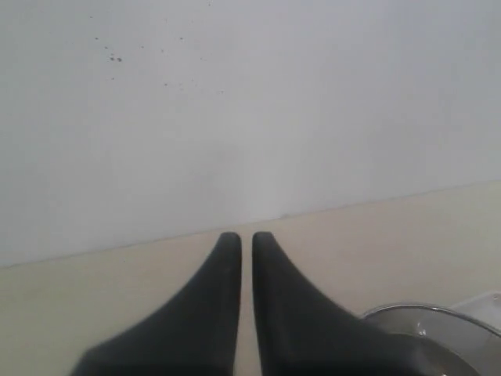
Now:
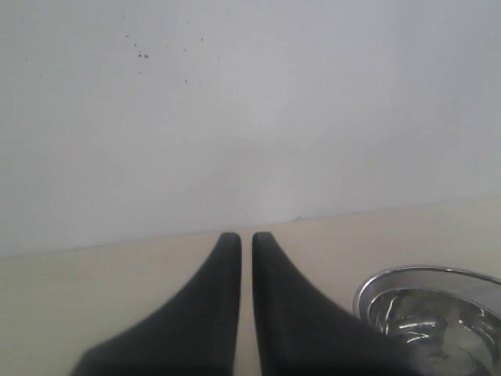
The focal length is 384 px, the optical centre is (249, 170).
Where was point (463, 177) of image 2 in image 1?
[456, 163]
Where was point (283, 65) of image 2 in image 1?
[273, 61]
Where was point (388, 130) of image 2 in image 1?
[383, 122]
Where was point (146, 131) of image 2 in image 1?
[125, 139]
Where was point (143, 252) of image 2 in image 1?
[128, 261]
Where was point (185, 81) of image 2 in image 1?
[165, 84]
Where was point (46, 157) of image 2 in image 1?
[17, 171]
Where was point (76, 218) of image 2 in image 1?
[56, 228]
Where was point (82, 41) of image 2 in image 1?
[45, 47]
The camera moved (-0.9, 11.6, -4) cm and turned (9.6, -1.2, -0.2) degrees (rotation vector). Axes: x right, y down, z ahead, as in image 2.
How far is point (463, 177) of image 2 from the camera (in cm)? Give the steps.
Match in image 1: (456, 163)
Lens distortion: small
Corrected for the turn = (456, 163) rotated by (-9.6, 1.2, 0.2) degrees = (469, 229)
Parallax in y = 229 - 177 = 52 px
Pixels from centre = 229 - 170 = 59 px
Depth = (focal length * move down - pixels from centre * move ahead) / parallax = (384 * 11.6 - 59 * (-4)) / 52 = (4454.4 - (-236)) / 52 = 4690.4 / 52 = 90.2 cm
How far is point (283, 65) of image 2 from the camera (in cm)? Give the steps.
Match in image 1: (273, 61)
Lens distortion: small
Corrected for the turn = (273, 61) rotated by (-9.6, 1.2, 0.2) degrees = (280, 128)
Parallax in y = 128 - 65 = 63 px
Pixels from centre = 128 - 170 = -42 px
Depth = (focal length * move down - pixels from centre * move ahead) / parallax = (384 * 11.6 - (-42) * (-4)) / 63 = (4454.4 - 168) / 63 = 4286.4 / 63 = 68.0 cm
